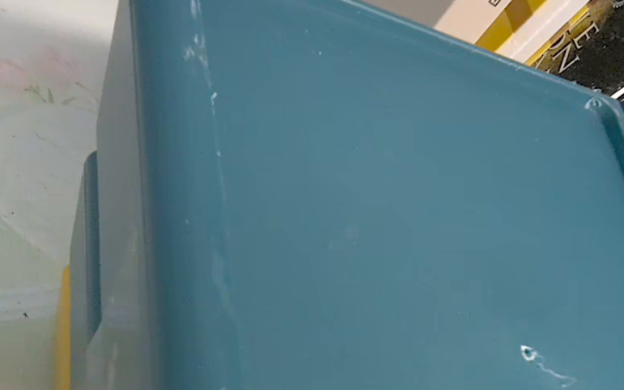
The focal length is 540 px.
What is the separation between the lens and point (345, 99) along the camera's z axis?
15.0cm

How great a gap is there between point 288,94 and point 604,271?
0.112 metres

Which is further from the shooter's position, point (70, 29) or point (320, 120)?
point (70, 29)

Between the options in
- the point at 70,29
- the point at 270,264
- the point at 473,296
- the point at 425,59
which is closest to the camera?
the point at 270,264

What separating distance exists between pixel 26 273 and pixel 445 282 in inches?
10.76

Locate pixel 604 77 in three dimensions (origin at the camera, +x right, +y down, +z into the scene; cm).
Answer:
(21.4, -7.5, 43.8)

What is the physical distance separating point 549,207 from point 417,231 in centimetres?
6.0

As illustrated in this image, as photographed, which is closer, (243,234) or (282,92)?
(243,234)

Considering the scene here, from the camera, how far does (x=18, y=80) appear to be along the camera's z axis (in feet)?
1.281

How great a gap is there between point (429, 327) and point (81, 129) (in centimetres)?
33.7

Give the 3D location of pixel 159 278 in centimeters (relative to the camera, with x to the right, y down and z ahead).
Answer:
(-2.7, 1.4, 9.4)

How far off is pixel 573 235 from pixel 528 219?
0.066ft

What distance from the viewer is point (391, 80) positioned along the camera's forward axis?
0.540ft

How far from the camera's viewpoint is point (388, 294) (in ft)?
0.398

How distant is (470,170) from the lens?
0.534 ft

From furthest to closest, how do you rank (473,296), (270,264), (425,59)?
1. (425,59)
2. (473,296)
3. (270,264)

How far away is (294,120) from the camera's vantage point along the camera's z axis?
5.34 inches

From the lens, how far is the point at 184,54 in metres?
0.123

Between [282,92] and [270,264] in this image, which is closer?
[270,264]

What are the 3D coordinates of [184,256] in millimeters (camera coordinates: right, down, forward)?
(-23, 11, 95)

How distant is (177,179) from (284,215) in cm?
2.5

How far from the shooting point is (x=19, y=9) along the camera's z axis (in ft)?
1.394

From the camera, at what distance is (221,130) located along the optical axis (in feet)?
0.400
